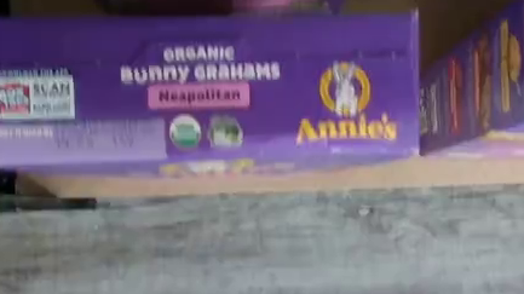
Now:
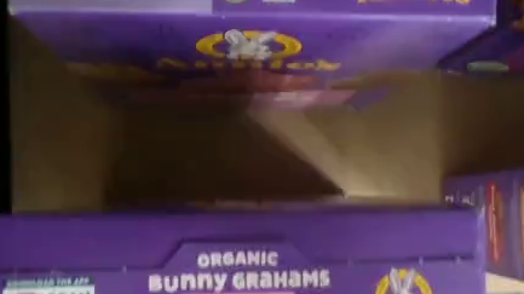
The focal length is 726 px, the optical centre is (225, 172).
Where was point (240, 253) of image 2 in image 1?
[200, 48]
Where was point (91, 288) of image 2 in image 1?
[70, 79]
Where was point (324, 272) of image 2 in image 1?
[275, 66]
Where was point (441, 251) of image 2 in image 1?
[378, 47]
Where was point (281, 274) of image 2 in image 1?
[237, 66]
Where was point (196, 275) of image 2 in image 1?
[162, 67]
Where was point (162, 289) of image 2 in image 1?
[133, 80]
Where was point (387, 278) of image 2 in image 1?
[331, 71]
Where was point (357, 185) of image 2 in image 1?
hidden
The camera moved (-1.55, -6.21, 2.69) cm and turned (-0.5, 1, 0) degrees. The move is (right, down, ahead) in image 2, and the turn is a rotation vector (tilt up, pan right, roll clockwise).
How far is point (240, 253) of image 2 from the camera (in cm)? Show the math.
In image 1: (200, 48)
Lens distortion: small
Corrected for the turn = (200, 48) rotated by (0.5, -1, 0) degrees = (187, 41)
Shift in y = 41 − 253 = -212 px
Pixels from centre = 41 − 172 = -131 px
Depth = (focal length × move down − pixels from centre × move ahead) / shift = (726 × (-6.21) − (-131) × 2.69) / (-212) = (-4508.46 − (-352.39)) / (-212) = -4156.07 / (-212) = 19.6 cm
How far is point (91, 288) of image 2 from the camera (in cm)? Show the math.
In image 1: (70, 79)
Lens distortion: small
Corrected for the turn = (70, 79) rotated by (0.5, -1, 0) degrees = (57, 72)
Shift in y = 72 − 288 = -216 px
Pixels from centre = 72 − 172 = -100 px
Depth = (focal length × move down − pixels from centre × move ahead) / shift = (726 × (-6.21) − (-100) × 2.69) / (-216) = (-4508.46 − (-269)) / (-216) = -4239.46 / (-216) = 19.6 cm
